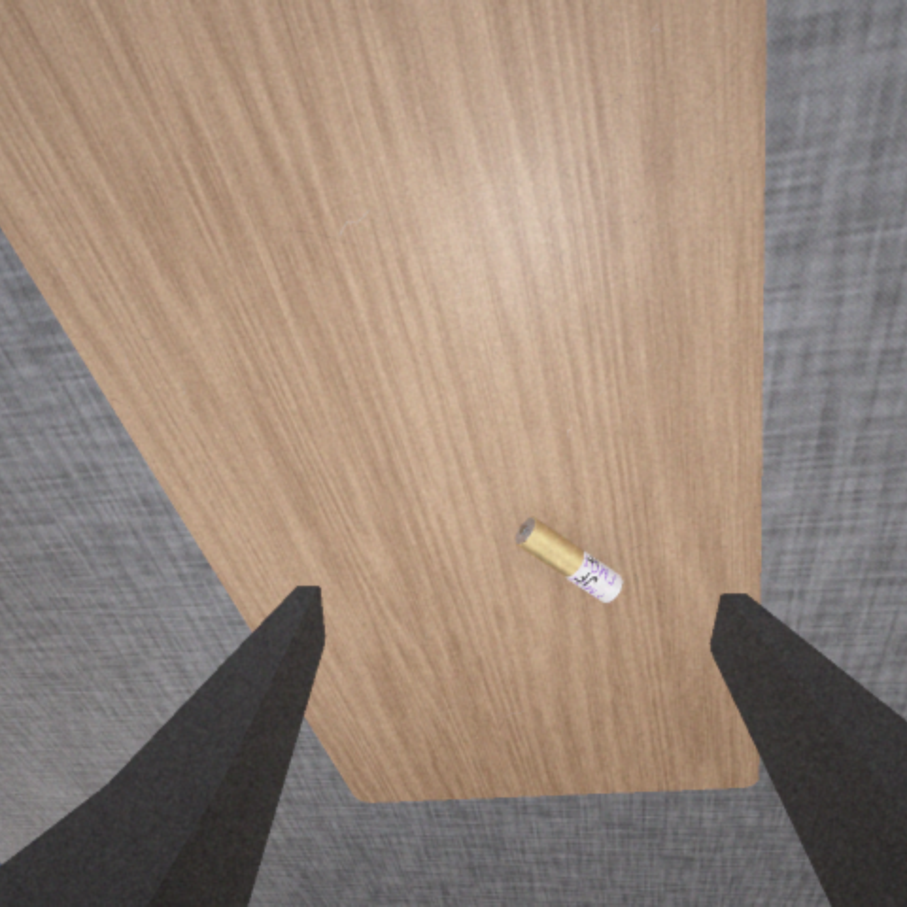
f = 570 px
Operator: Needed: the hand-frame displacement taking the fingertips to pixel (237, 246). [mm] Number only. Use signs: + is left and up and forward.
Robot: (+91, +59, +122)
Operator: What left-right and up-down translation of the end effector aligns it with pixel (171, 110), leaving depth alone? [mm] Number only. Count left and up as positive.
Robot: (+103, +100)
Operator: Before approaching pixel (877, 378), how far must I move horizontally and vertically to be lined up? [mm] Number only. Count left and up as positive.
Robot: (-136, +16)
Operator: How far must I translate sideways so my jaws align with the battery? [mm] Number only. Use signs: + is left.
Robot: -33
